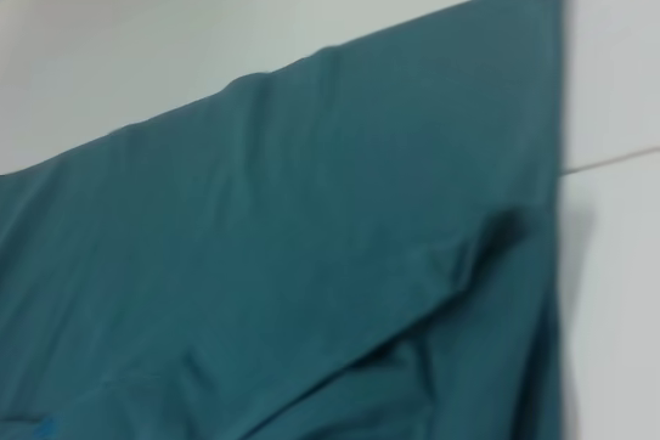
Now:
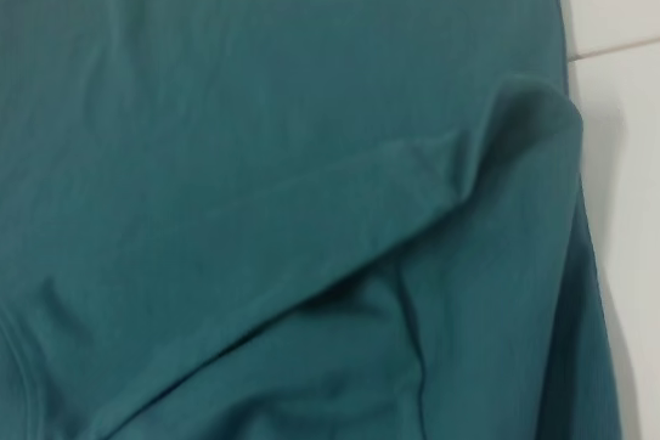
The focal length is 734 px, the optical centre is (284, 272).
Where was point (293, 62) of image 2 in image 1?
[362, 177]
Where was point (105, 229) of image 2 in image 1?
[227, 308]
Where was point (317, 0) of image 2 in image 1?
[382, 126]
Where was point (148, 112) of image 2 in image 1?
[259, 218]
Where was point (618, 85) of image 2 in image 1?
[594, 192]
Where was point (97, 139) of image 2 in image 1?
[223, 240]
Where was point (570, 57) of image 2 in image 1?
[563, 170]
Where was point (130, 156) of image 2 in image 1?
[246, 252]
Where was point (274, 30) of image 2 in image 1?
[350, 152]
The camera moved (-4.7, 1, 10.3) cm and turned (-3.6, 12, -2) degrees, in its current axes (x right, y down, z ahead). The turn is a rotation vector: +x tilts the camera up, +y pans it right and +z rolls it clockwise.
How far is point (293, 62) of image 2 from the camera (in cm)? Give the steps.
Same point in image 1: (362, 177)
Lens distortion: small
Corrected for the turn = (362, 177) rotated by (3.6, -12, 2) degrees = (212, 130)
Shift in x = 212 − 293 = -81 px
Pixels from centre = 212 − 284 = -72 px
Depth = (focal length × move right − pixels from centre × move ahead) / shift = (734 × (-4.7) − (-72) × 10.3) / (-81) = (-3449.8 − (-741.6)) / (-81) = -2708.2 / (-81) = 33.4 cm
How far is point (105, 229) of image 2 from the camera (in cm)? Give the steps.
Same point in image 1: (227, 308)
Lens distortion: small
Corrected for the turn = (227, 308) rotated by (3.6, -12, 2) degrees = (67, 257)
Shift in x = 67 − 105 = -38 px
Pixels from centre = 67 − 284 = -217 px
Depth = (focal length × move right − pixels from centre × move ahead) / shift = (734 × (-4.7) − (-217) × 10.3) / (-38) = (-3449.8 − (-2235.1)) / (-38) = -1214.7 / (-38) = 32.0 cm
